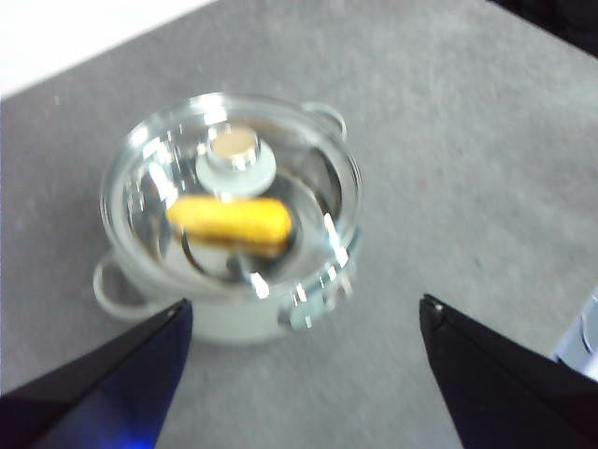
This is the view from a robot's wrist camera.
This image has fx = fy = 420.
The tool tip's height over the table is 34.1cm.
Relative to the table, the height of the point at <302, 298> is 11.5cm.
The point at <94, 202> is 0.0cm above the table.
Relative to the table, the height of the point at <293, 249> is 3.5cm.
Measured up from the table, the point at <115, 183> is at 14.0cm.
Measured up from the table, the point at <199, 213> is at 9.0cm.
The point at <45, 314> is 0.0cm above the table.
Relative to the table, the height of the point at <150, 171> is 12.3cm.
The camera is 46.8cm above the table.
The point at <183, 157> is 10.9cm above the table.
